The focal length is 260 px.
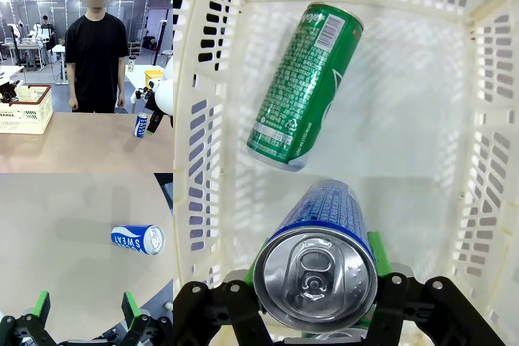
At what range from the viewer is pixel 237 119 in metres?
0.23

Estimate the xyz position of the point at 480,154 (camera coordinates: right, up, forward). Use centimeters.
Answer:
(12.2, 1.7, 21.7)

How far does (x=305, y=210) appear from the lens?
12.8cm

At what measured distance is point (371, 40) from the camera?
223 mm

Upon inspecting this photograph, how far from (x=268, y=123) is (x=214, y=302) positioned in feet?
0.43

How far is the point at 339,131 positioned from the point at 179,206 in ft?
0.48

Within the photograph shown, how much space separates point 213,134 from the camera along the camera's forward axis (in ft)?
0.65

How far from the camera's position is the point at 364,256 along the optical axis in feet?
0.34

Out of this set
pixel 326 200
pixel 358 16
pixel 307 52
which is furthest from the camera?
pixel 358 16

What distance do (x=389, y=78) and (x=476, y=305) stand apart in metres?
0.21

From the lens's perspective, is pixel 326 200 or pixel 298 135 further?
pixel 298 135

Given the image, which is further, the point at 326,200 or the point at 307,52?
the point at 307,52

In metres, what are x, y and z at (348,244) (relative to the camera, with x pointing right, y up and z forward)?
(0.001, -0.029, 0.106)

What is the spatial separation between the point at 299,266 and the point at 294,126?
0.11 m

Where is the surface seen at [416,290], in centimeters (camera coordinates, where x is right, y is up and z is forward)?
(3.1, -5.0, 10.1)

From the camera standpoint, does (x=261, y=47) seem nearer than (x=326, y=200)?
No

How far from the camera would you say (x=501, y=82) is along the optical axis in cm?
18.1

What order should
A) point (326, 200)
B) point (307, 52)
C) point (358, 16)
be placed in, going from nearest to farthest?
point (326, 200) < point (307, 52) < point (358, 16)

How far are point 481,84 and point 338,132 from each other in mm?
145

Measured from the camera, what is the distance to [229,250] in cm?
24.4

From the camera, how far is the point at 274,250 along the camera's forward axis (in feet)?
0.34

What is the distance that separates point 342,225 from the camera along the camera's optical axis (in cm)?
11.2

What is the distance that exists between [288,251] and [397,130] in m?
0.17
